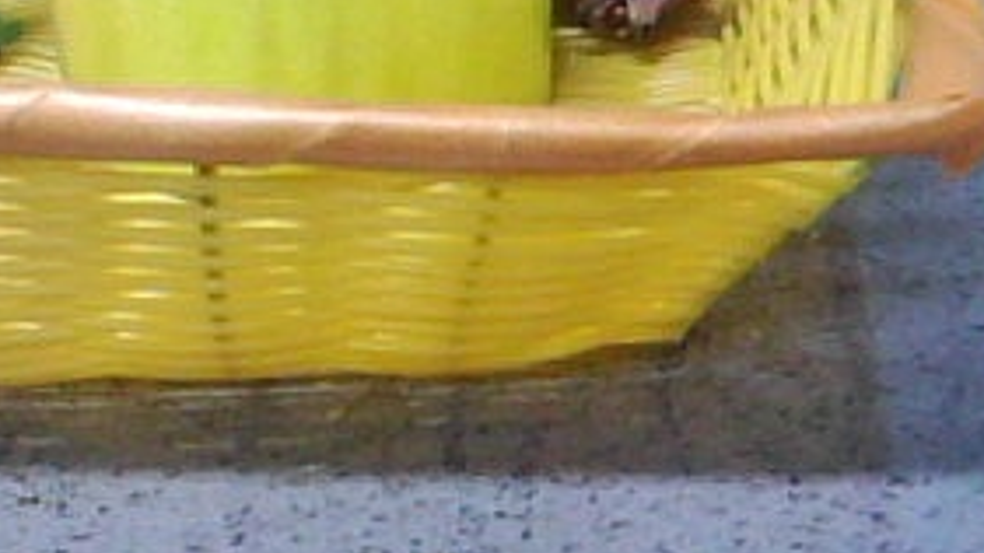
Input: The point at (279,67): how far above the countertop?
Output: 3.7 cm
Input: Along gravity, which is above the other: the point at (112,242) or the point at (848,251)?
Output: the point at (112,242)
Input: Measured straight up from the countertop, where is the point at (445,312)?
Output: 2.2 cm
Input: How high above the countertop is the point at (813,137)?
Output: 5.6 cm
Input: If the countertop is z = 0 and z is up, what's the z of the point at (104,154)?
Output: 5.9 cm
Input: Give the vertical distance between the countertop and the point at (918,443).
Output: 0.0 cm
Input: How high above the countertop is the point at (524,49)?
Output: 2.7 cm
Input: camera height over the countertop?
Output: 14.9 cm
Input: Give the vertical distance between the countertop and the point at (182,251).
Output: 3.9 cm
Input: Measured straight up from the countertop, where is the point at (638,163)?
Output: 5.4 cm
